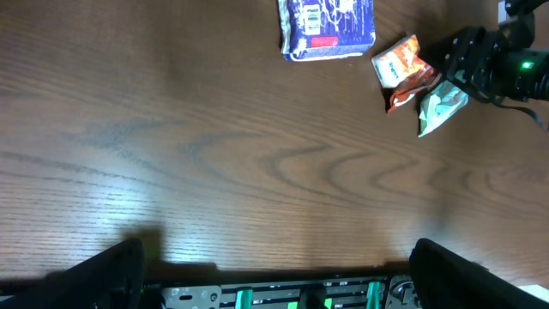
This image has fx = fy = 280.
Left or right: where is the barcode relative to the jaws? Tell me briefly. My answer: right.
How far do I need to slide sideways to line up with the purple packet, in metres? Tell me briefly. About 0.066m right, I think.
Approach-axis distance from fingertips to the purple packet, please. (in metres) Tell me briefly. Around 0.312m to go.
